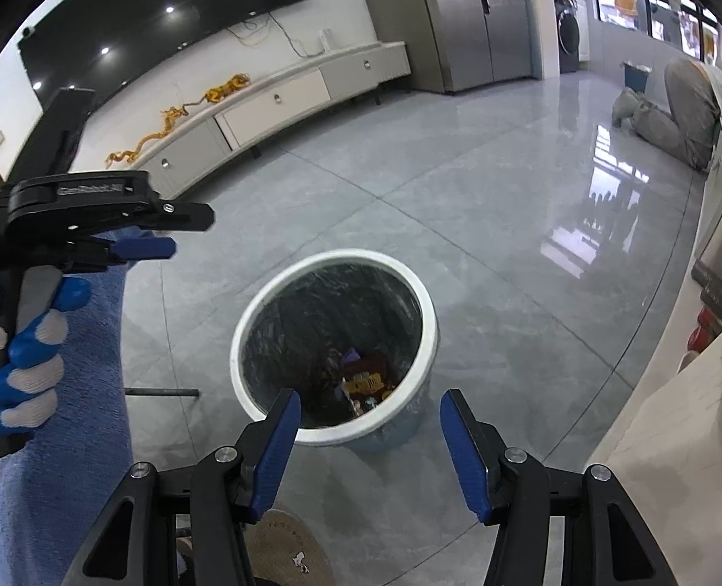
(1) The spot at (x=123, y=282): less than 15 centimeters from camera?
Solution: no
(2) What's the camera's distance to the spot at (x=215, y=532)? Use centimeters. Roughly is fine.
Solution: about 5 centimeters
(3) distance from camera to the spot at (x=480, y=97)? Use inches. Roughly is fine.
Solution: about 55 inches
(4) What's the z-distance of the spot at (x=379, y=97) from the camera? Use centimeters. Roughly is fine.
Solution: about 170 centimeters
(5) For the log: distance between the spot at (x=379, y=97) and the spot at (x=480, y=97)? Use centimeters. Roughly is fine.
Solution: about 65 centimeters
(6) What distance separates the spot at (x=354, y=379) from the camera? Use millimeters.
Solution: about 477 millimeters
